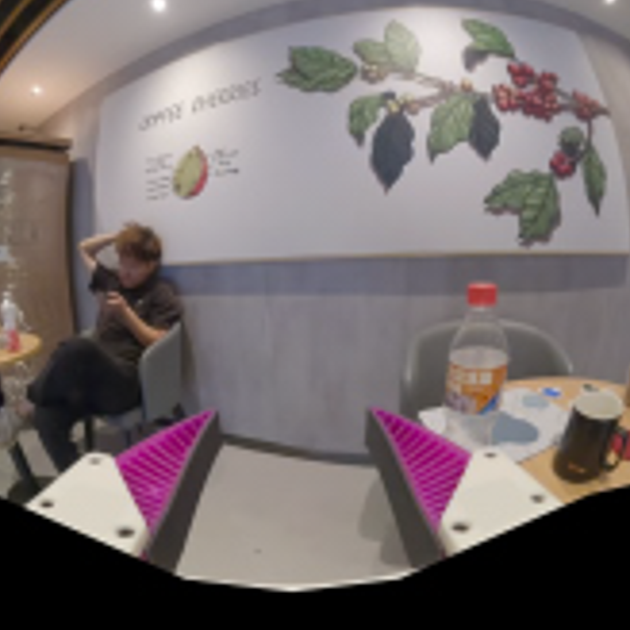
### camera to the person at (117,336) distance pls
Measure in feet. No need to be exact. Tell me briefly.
The depth is 5 feet.

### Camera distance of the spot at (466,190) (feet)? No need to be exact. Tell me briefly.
About 4 feet.

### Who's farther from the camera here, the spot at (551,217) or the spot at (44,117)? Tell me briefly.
The spot at (44,117).

